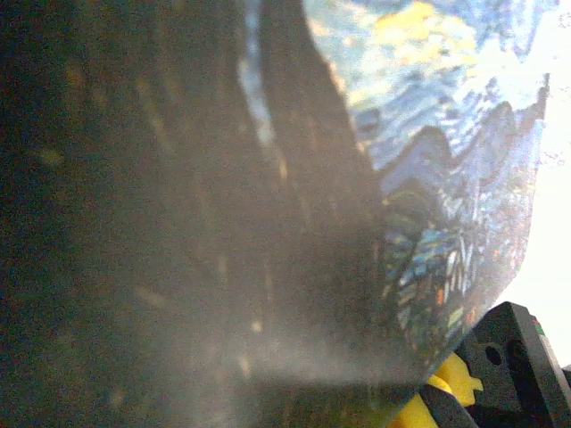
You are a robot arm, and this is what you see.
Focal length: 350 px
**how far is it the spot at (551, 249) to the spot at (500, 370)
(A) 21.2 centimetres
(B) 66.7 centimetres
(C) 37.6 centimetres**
B

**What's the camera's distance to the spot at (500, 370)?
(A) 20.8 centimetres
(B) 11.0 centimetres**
B

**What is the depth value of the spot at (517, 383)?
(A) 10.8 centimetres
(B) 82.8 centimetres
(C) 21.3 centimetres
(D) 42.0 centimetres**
A

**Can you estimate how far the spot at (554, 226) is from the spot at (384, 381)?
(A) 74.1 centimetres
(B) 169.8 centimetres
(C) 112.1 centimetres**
A

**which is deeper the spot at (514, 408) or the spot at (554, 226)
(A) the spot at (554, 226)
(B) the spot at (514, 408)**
A

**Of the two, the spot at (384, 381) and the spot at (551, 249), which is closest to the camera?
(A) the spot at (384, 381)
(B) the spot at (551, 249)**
A

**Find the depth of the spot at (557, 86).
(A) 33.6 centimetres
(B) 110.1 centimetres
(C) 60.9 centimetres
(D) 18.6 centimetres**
C

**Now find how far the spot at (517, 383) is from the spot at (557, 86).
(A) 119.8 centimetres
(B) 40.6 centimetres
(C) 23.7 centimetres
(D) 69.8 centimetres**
D

